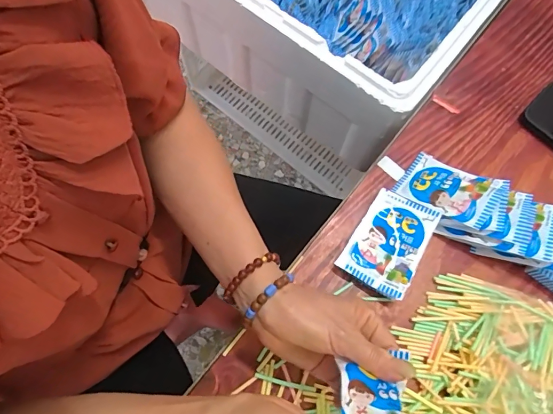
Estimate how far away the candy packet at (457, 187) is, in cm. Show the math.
Edges: (398, 180), (496, 212)
True size ~ 11.7 cm
Apparent size = sqrt((496 - 398)**2 + (212 - 180)**2) = 103 px
Focal length ~ 400 px
Depth = focal length * true size / apparent size = 400 * 11.7 / 103 = 45.4 cm
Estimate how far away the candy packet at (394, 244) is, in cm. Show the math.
Edges: (416, 202), (365, 285)
True size ~ 10.8 cm
Apparent size = sqrt((416 - 365)**2 + (285 - 202)**2) = 97 px
Depth = focal length * true size / apparent size = 400 * 10.8 / 97 = 44.5 cm
